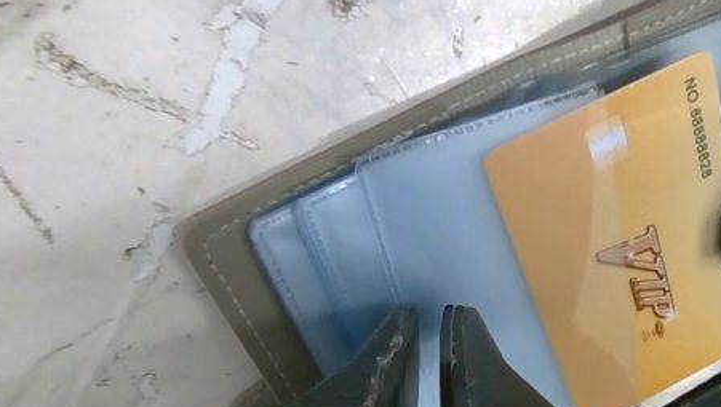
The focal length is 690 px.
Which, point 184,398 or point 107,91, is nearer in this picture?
point 107,91

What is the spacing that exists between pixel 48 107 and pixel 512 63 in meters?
0.087

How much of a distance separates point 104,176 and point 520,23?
0.086 m

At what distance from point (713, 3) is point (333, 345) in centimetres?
11.6

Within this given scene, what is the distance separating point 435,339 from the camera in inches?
5.96

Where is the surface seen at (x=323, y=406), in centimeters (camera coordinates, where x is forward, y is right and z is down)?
(9.0, -0.4, 2.6)

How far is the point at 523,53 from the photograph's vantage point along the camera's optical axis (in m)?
0.148

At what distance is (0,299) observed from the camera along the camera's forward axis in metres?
0.131

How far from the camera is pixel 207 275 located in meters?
0.141

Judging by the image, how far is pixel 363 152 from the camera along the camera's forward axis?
14.2cm

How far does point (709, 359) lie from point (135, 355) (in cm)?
13.7

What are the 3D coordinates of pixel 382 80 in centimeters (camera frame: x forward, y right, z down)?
(14.0, 0.5, -2.4)

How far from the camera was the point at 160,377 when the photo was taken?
146 millimetres

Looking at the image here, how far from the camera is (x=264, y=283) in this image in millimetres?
143

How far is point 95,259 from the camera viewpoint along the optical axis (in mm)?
134

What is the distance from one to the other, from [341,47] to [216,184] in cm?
3.5

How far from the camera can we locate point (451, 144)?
0.140 m

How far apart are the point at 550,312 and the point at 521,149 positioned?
0.131 ft

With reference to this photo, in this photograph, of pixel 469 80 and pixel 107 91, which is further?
pixel 469 80

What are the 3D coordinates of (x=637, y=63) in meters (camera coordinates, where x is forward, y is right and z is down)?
(0.148, 0.062, -0.032)
